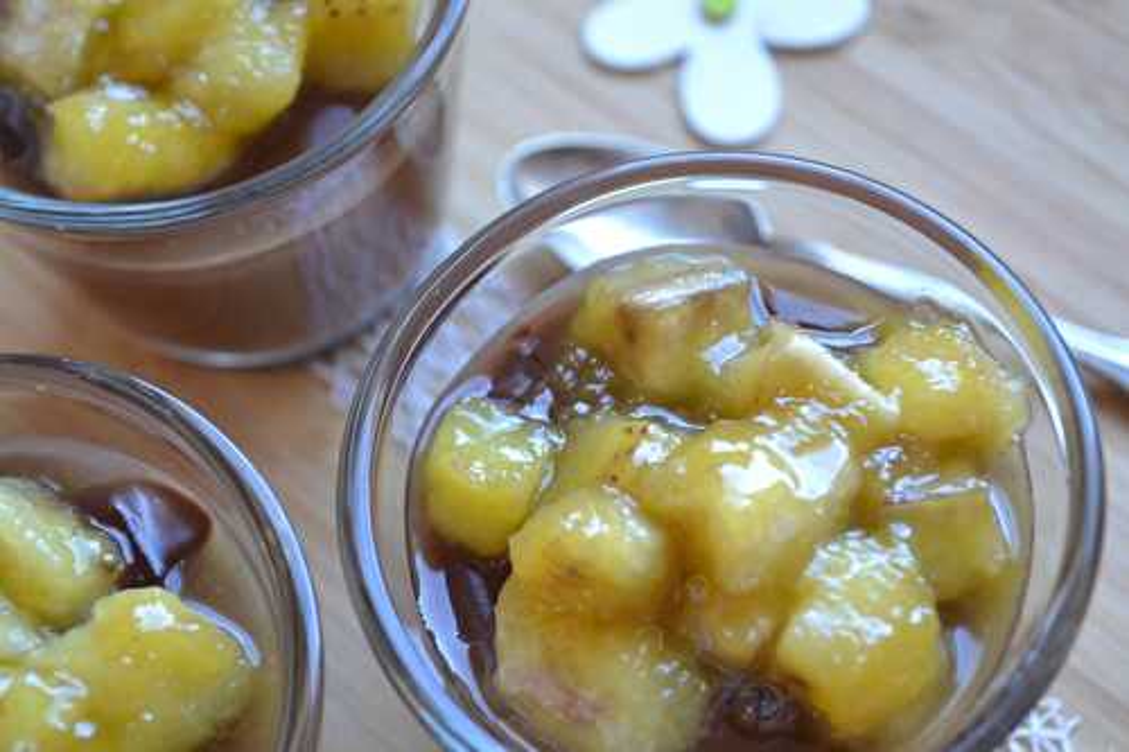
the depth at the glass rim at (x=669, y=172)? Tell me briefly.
10 in, roughly.
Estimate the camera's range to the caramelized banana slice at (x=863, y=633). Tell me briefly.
Close to 9 in.
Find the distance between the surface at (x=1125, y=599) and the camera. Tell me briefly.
Depth: 11 in.
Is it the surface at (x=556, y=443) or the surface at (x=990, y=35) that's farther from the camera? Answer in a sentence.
It's the surface at (x=990, y=35).
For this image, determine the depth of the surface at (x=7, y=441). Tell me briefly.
About 10 in from the camera.
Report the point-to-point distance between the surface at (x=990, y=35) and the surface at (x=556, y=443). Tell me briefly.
Around 4 in, point to point.
